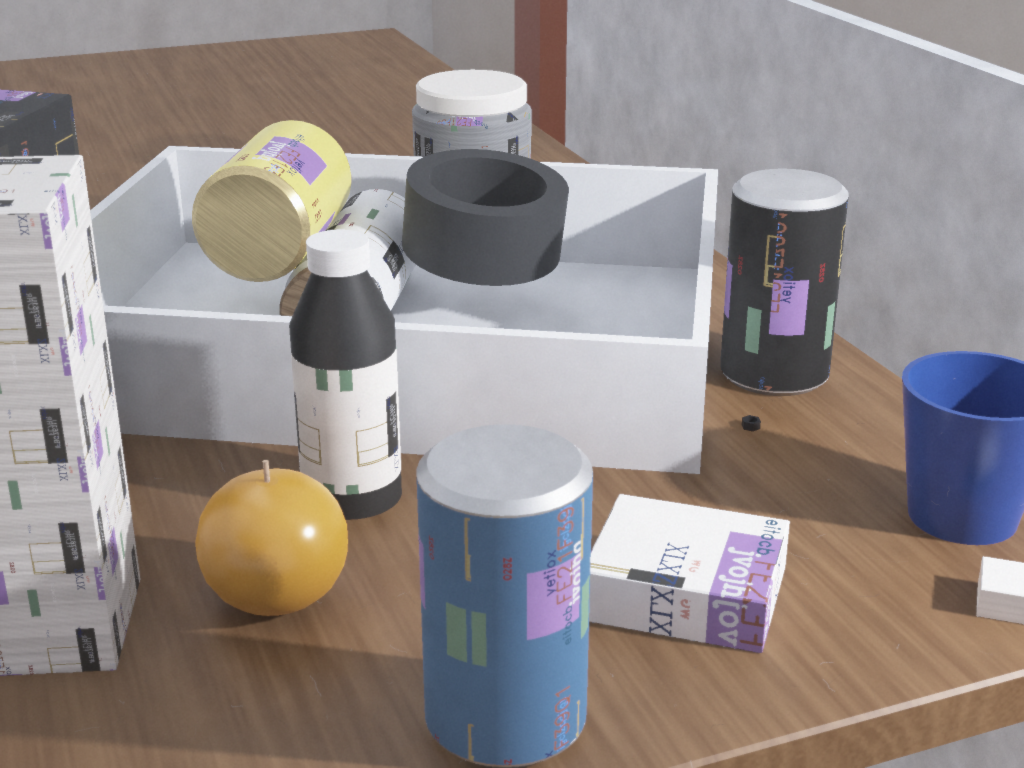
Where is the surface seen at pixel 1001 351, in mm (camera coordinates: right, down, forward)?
(390, -26, 1152)

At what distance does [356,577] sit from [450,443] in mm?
161

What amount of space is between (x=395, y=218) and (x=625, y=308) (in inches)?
6.50

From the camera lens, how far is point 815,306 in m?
0.833

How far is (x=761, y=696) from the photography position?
0.607 metres

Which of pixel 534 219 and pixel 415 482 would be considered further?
pixel 534 219

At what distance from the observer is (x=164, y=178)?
1034mm

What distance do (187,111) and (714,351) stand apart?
0.719 m

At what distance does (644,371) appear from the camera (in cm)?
75.4

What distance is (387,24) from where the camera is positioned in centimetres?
485.2

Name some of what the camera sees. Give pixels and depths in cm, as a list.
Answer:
- can (271,200): 86.1 cm

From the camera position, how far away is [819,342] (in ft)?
2.777

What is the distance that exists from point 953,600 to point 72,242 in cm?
42.1

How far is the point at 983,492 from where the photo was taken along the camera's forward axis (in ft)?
2.274

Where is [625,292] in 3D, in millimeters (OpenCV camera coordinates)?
(78, -63, 996)

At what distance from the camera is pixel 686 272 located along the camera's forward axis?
102.9cm

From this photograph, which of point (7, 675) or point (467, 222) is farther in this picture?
point (467, 222)

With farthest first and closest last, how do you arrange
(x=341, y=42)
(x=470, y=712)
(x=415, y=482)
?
(x=341, y=42) > (x=415, y=482) > (x=470, y=712)
